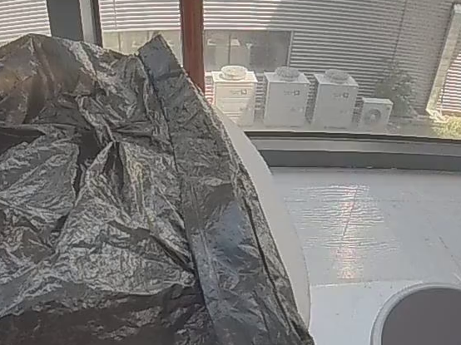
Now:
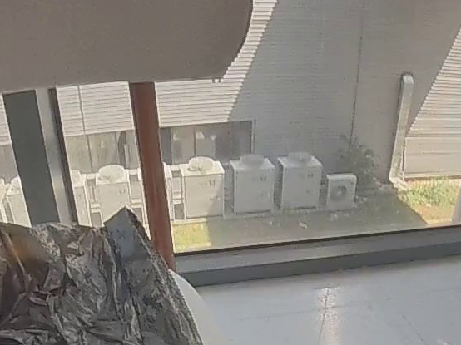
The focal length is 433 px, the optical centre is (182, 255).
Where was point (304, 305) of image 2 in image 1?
[330, 195]
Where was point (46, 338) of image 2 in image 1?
[72, 132]
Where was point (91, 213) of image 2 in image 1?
hidden
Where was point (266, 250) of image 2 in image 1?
[296, 141]
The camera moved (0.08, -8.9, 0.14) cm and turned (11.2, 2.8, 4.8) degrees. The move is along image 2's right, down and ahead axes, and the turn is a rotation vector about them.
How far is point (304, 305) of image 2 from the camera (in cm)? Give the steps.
Same point in image 1: (330, 195)
Lens distortion: too large to triangulate
Estimated depth ≈ 104.3 cm
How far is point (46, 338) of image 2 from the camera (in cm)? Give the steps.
Same point in image 1: (72, 132)
Lens distortion: too large to triangulate
Estimated depth ≈ 32.9 cm
